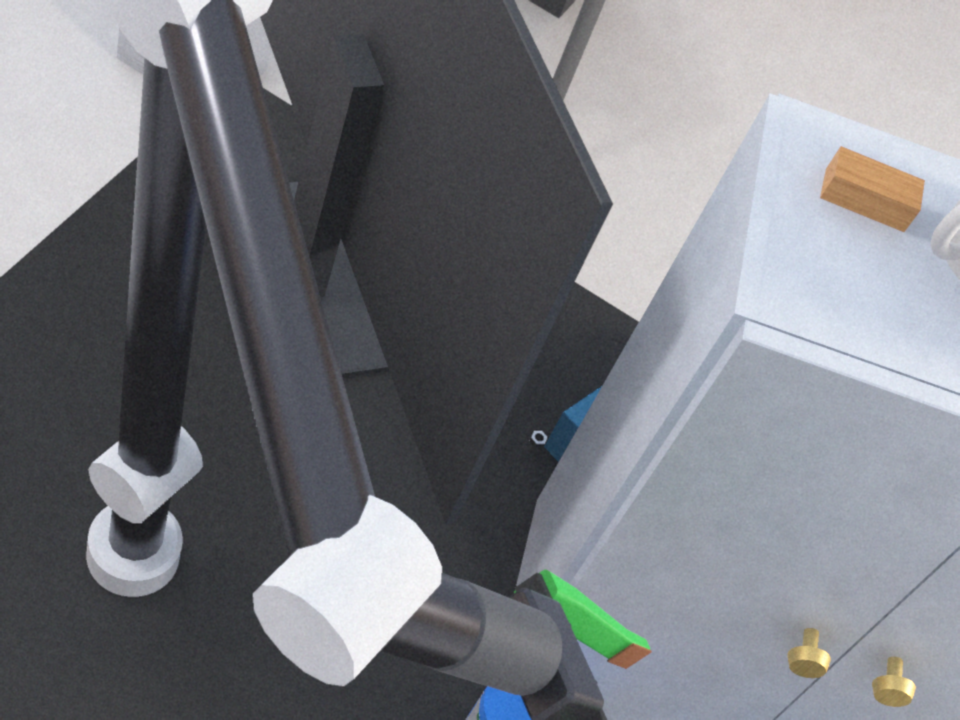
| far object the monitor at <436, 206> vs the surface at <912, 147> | The monitor at <436, 206> |
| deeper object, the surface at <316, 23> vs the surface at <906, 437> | The surface at <316, 23> |
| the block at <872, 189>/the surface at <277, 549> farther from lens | The surface at <277, 549> |
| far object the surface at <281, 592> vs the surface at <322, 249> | The surface at <322, 249> |
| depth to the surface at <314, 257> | 130.0 cm |
